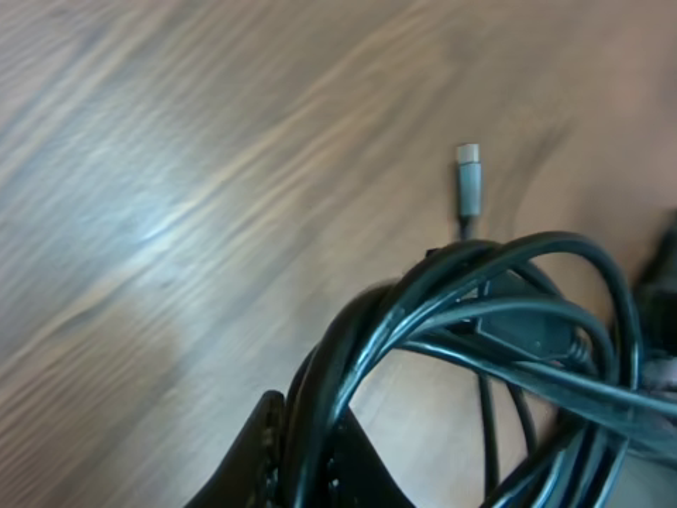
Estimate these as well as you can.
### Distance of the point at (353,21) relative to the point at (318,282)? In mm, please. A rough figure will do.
219 mm

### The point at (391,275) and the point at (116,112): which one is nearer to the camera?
The point at (116,112)

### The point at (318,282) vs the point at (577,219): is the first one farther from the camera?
Nope

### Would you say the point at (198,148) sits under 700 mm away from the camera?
Yep

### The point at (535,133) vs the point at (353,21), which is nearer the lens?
The point at (353,21)

